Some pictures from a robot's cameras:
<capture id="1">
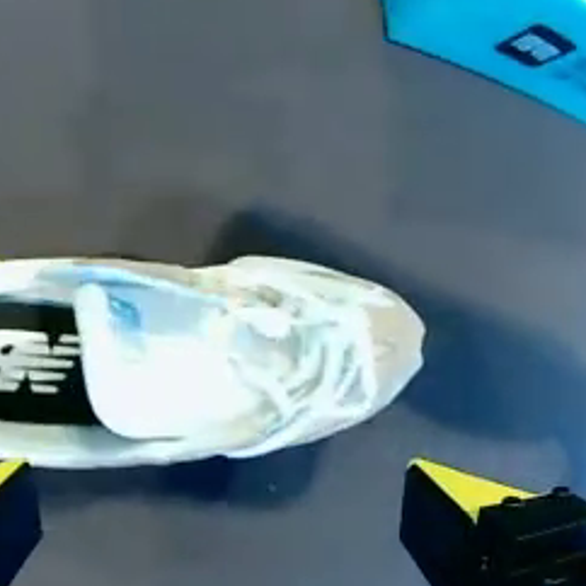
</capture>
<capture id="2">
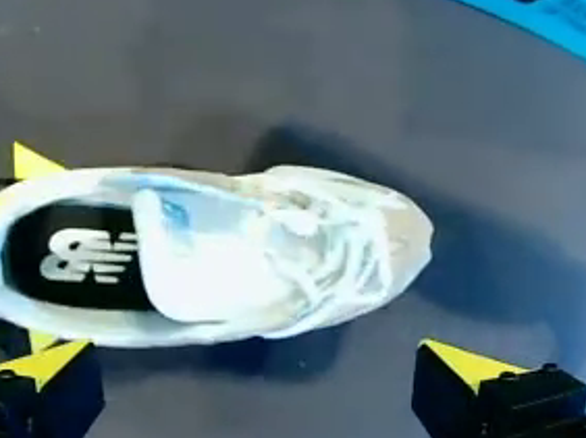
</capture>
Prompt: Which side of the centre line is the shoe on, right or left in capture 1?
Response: Left.

